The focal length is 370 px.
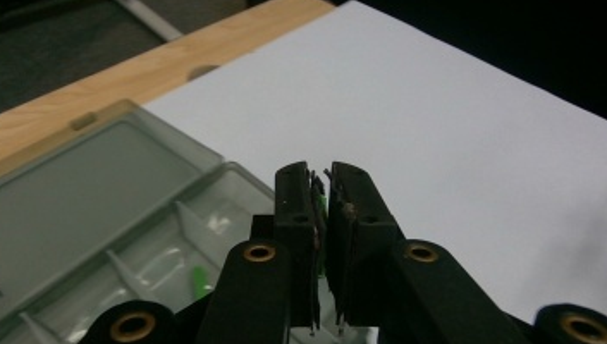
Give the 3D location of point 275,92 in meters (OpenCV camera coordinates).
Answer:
(-0.028, -0.079, 0.373)

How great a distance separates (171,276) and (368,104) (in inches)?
9.75

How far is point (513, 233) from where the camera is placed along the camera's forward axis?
0.299 metres

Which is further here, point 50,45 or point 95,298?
point 50,45

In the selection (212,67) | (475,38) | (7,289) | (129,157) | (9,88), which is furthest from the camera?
(9,88)

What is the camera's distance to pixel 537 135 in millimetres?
379

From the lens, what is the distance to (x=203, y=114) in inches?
13.37

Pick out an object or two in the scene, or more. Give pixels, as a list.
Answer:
- clear compartment box (93, 234)

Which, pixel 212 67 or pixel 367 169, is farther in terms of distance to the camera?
pixel 212 67

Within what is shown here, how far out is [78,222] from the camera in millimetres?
246

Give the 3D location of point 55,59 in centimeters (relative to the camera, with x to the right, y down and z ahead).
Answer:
(-94.4, -43.0, 137.6)

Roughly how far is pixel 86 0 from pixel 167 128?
5.797 ft

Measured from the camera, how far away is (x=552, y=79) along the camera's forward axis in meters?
0.623

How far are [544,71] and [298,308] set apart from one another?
0.698 metres

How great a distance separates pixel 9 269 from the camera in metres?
0.217

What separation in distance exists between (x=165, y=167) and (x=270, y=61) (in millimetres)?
183

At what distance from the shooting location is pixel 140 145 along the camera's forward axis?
297 mm

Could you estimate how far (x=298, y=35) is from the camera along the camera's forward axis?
0.444 meters
